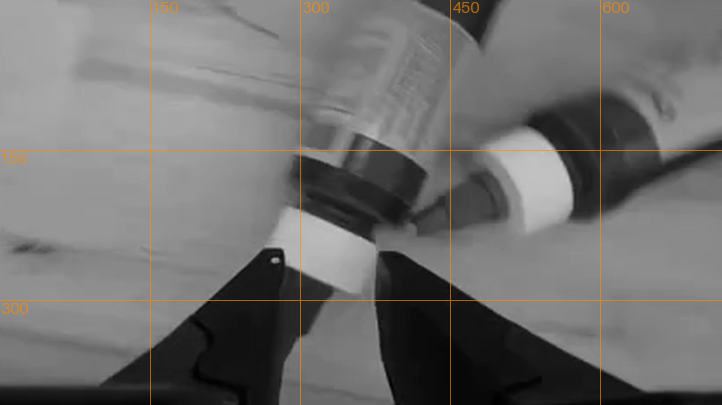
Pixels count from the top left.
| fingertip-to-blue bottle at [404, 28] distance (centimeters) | 7.0 |
